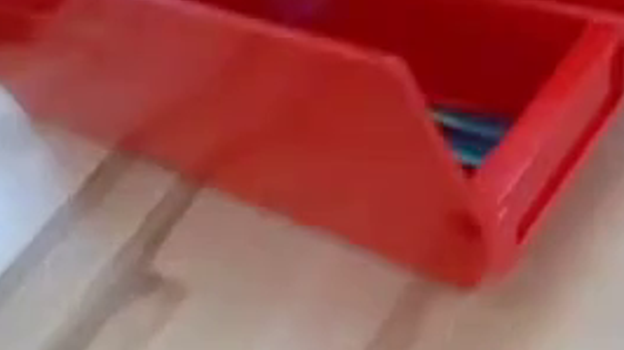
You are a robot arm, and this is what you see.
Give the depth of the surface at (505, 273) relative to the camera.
Estimated at 22.3cm.

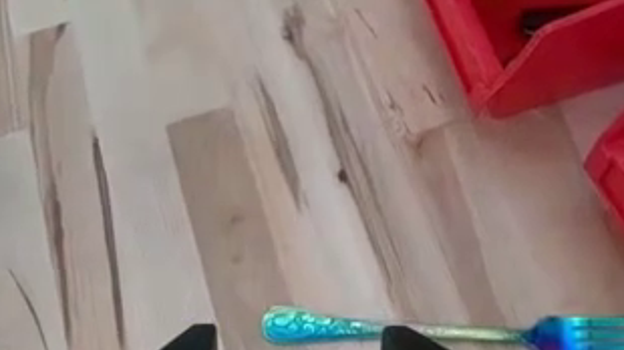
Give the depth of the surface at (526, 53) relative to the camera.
Estimated at 32.3cm.

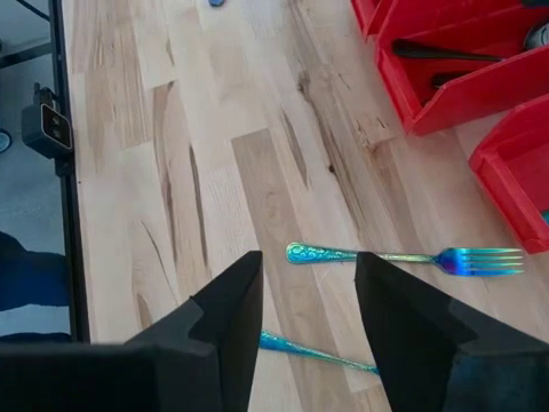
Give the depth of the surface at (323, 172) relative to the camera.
Estimated at 38.5cm.

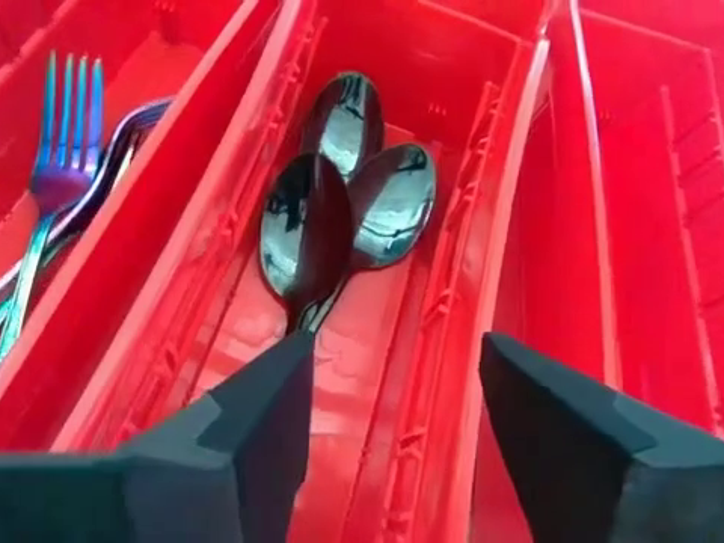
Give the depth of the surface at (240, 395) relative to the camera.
Estimated at 7.3cm.

